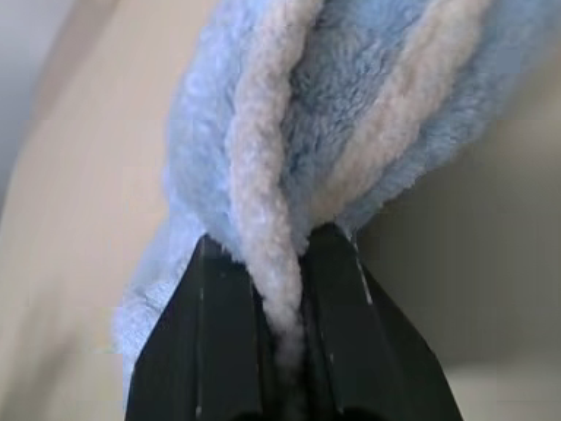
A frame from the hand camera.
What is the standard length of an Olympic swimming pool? 50 metres
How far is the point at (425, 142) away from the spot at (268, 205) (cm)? 2.6 centimetres.
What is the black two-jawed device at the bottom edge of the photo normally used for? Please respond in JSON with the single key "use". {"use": "gripping and holding objects"}
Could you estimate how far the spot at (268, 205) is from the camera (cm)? 6.7 centimetres.
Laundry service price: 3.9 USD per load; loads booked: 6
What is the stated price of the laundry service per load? The stated price is 3.9 USD per load.
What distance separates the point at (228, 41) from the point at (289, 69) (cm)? 1.3 centimetres.
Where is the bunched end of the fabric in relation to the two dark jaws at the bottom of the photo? The bunched end of the fabric is between the two dark jaws.
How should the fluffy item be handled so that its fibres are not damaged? Grip gently and avoid snagging.
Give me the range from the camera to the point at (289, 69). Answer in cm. 7.0 centimetres.
